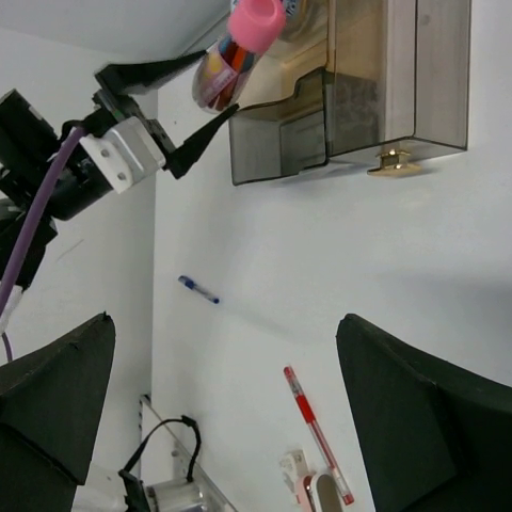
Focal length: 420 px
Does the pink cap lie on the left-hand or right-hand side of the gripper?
right

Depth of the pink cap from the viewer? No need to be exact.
0.31 m

